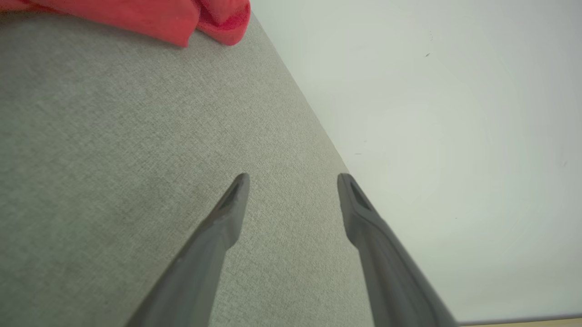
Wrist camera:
1. Say the depth of the garment located at (150, 16). Measure in inches.
About 4.7 inches
2. Going by depth from the camera, is point (490, 111) the nearer one relative to point (40, 189)?
No
3. If I'm looking through this camera, how far away is point (119, 298), in inches?
About 4.0 inches
4. which one closer to camera, point (107, 288) or point (188, 293)?
Point (188, 293)
5. How far is point (273, 21) from me, looking through this camera, in inches?
About 19.7 inches
6. Estimate the distance from the camera to point (469, 161). Measure in inches.
About 23.5 inches
